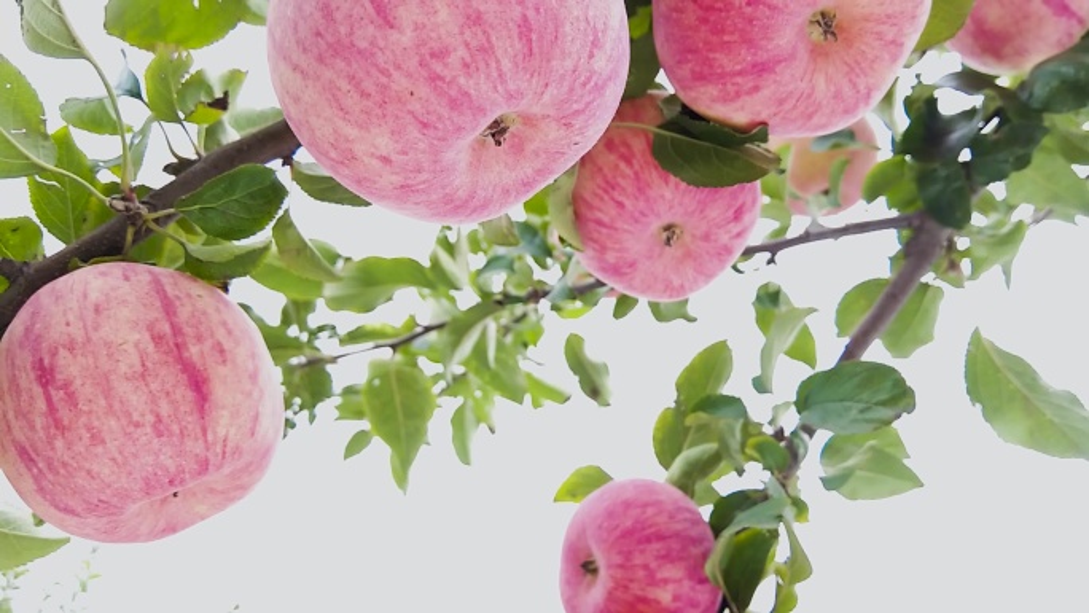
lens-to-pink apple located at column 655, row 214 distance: 0.612 m
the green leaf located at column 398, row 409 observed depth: 0.748 m
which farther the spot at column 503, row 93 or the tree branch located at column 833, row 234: The tree branch located at column 833, row 234
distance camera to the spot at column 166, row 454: 0.517 m
